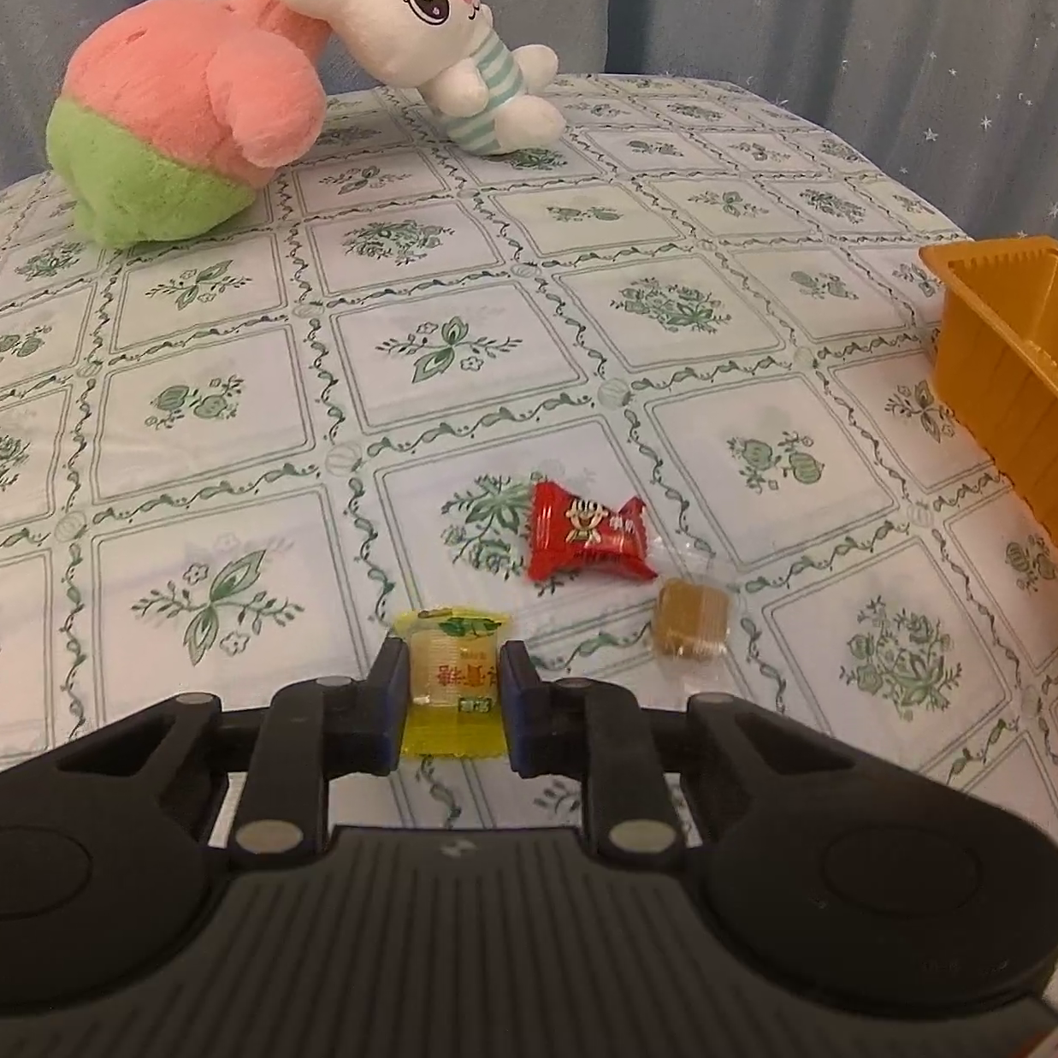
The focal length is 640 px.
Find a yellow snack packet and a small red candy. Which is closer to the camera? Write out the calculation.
Yellow snack packet: at (452, 643), depth ≈ 14.9 cm
Small red candy: at (576, 531), depth ≈ 18.9 cm
Compare the depths: 14.9 < 18.9
Closer to the camera: yellow snack packet
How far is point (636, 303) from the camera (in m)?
0.266
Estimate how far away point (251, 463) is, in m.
0.214
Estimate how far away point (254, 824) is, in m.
0.062
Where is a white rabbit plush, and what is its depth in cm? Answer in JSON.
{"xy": [414, 21], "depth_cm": 26.8}
